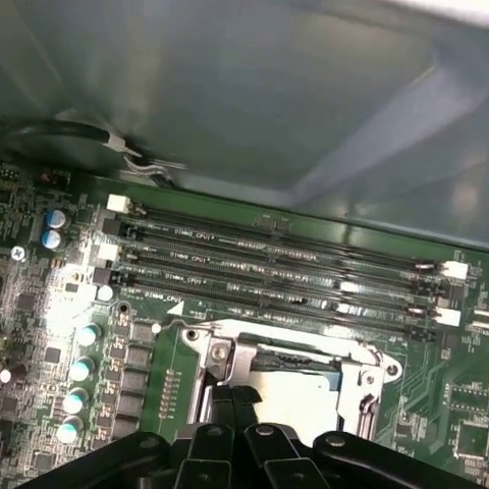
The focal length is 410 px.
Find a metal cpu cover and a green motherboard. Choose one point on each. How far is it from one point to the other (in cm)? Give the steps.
Metal cpu cover: at (301, 371), depth ≈ 17.7 cm
Green motherboard: at (60, 252), depth ≈ 18.0 cm
Gap in the image plane ≈ 11.9 cm
Depth gap = 18.0 - 17.7 = 0.3 cm
Distance = sqrt(gap in the image plane^2 + depth gap^2) = sqrt(11.9^2 + 0.3^2) = 11.9 cm
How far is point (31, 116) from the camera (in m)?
0.123
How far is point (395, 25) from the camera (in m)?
0.062
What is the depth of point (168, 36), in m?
0.077
